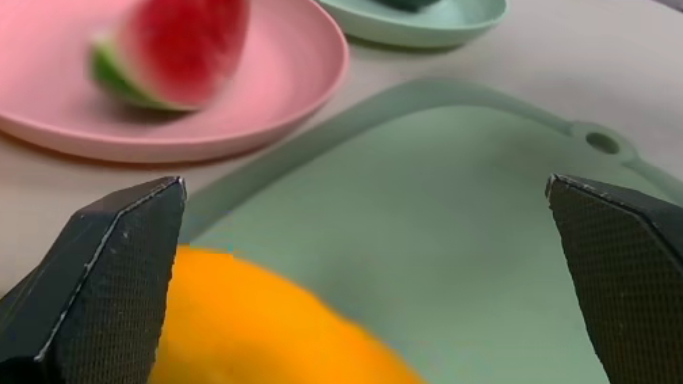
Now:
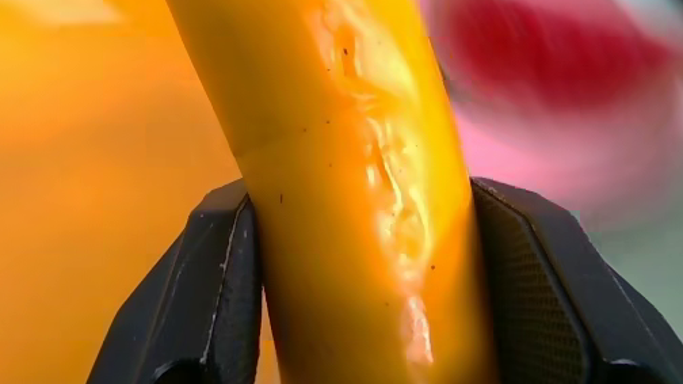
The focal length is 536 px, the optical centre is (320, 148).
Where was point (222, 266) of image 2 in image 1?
on the gripper
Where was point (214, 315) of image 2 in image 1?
on the gripper
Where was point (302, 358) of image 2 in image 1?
on the gripper
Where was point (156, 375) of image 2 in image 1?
on the gripper
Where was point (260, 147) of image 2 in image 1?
moved
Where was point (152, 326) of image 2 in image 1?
on the gripper
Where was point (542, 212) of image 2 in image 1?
on the gripper
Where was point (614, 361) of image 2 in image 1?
on the gripper
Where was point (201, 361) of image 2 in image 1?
on the gripper
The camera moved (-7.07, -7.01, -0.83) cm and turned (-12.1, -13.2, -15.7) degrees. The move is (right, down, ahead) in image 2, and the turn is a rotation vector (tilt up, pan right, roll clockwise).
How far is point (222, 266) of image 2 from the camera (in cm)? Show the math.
Match in image 1: it moves with the camera, so can't triangulate
Depth ≈ 7.0 cm
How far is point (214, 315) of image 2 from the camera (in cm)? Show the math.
Match in image 1: it moves with the camera, so can't triangulate
Depth ≈ 6.3 cm
